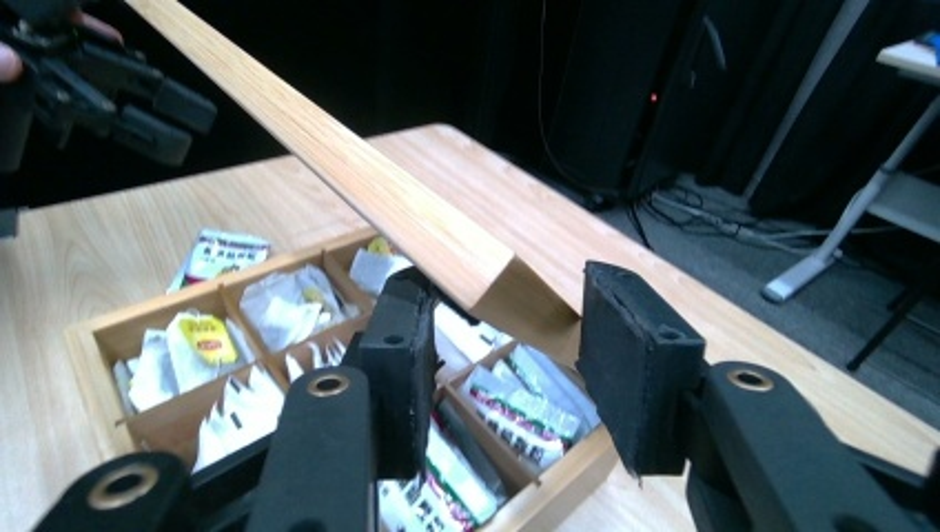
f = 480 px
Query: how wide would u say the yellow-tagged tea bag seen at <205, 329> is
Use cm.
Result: roughly 2.1 cm
